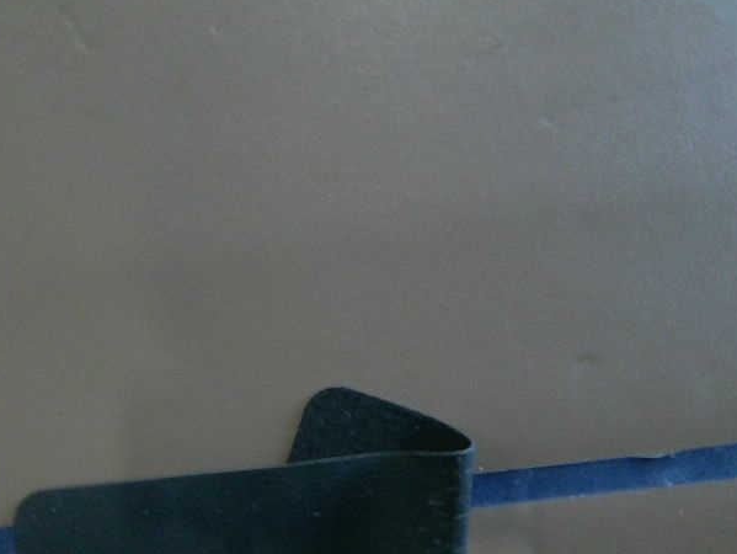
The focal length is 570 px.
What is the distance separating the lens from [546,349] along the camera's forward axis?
18.0 centimetres

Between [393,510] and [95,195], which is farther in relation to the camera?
[95,195]

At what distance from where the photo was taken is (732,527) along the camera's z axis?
0.174 m

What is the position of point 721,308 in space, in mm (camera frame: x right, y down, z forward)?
(110, 10, 178)

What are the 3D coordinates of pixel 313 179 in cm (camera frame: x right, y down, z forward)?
(-1.8, -3.2, 18.6)

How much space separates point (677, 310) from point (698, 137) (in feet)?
0.180

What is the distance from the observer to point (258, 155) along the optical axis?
18.7cm

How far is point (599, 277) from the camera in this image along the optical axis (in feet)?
0.590

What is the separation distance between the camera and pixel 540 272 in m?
0.181

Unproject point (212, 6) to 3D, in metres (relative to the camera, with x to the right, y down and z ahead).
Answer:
(-0.052, -0.090, 0.189)

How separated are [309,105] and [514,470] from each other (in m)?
0.134

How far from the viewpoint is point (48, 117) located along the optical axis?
0.191 meters

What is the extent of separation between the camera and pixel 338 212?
0.185 meters

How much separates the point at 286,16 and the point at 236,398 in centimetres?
12.6

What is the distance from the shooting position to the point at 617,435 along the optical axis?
0.177 metres

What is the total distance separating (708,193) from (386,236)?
0.332 ft

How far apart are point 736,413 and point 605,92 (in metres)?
0.107

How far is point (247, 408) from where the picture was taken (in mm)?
184

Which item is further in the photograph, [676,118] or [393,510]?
[676,118]

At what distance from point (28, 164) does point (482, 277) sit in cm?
15.6
